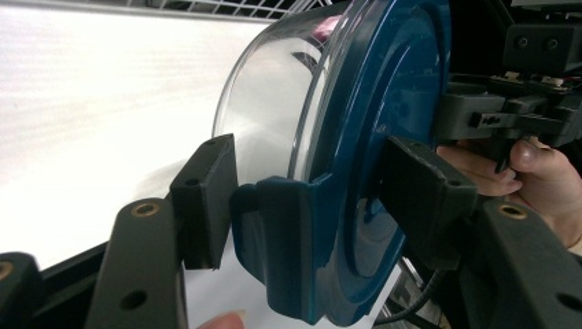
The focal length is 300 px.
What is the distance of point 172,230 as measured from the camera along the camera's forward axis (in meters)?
0.065

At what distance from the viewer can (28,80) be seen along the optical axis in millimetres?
271

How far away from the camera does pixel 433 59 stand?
0.142 metres

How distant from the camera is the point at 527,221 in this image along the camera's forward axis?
68 millimetres

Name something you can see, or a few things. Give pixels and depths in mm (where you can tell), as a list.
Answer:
- glass bowl (275, 88)
- lid clip (288, 247): 85 mm

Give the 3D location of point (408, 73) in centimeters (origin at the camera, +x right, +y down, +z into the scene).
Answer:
(4.6, -3.6, 11.5)

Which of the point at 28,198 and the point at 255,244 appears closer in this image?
the point at 255,244

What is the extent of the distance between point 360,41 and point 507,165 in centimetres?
19.0

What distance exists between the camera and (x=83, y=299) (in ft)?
0.208

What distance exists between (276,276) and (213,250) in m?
0.022

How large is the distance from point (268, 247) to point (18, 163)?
306 millimetres

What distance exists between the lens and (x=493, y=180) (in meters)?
0.229

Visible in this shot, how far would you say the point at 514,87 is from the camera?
0.684 feet

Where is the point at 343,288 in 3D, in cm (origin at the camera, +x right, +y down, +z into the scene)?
(2.1, 4.9, 11.7)

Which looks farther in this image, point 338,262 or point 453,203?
point 338,262

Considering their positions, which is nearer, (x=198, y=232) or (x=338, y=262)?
(x=198, y=232)

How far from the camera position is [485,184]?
0.237m

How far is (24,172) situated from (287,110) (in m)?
0.297
